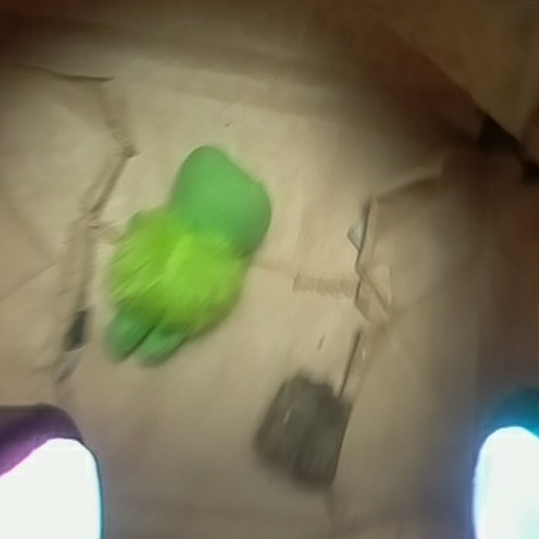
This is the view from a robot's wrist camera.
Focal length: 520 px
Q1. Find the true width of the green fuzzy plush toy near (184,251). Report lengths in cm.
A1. 4.3 centimeters

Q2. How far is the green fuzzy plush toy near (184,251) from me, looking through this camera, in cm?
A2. 16.8 centimeters

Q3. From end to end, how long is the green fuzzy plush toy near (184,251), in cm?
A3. 7.5 centimeters

